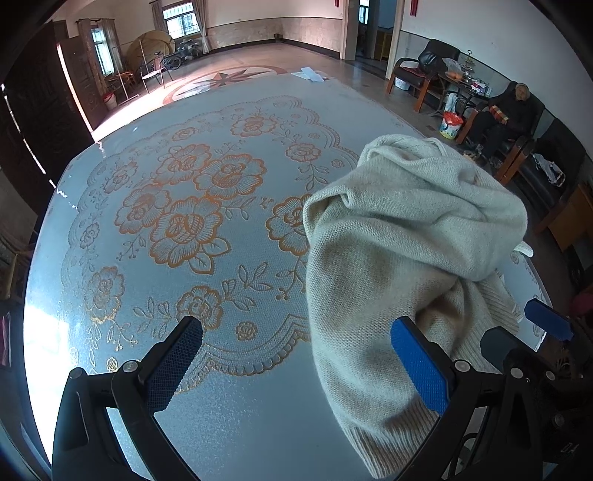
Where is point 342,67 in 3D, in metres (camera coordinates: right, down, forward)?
(0.872, -3.477, 3.212)

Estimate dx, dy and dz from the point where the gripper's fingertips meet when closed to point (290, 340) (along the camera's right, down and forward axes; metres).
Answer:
(-0.006, 0.060, 0.096)

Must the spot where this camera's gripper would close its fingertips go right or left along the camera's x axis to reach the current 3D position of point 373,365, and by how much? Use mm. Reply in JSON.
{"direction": "right", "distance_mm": 64}

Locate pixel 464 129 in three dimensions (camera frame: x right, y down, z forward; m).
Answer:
(1.960, -1.419, 1.837)

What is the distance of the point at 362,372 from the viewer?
165 mm

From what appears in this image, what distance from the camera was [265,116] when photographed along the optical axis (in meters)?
0.46

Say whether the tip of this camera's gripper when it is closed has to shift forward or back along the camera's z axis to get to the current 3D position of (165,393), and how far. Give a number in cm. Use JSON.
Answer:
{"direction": "back", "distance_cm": 6.4}

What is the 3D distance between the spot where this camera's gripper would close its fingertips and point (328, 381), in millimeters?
101

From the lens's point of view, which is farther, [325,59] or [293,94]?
[325,59]

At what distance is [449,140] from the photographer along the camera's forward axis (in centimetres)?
197.6

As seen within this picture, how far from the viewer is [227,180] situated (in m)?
0.35

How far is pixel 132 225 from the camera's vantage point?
30.8cm

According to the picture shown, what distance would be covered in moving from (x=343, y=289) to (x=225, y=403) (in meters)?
0.17

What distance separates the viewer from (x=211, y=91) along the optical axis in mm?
590

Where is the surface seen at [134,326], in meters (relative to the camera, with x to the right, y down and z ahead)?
(-0.208, 0.097, 0.226)

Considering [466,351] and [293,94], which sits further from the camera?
[293,94]

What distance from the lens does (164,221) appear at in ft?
1.01

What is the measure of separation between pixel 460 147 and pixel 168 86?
16.573 ft

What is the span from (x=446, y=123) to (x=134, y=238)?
3016 millimetres

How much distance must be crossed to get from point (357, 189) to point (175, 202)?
28.0cm

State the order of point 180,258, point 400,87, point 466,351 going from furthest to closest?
point 400,87 → point 180,258 → point 466,351

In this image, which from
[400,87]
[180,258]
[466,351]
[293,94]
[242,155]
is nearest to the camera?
[466,351]

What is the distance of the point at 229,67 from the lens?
3.36m

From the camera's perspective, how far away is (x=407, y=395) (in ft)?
0.50

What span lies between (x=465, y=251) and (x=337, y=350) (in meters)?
0.17

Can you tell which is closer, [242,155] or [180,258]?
[180,258]

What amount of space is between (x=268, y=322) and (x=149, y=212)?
0.884ft
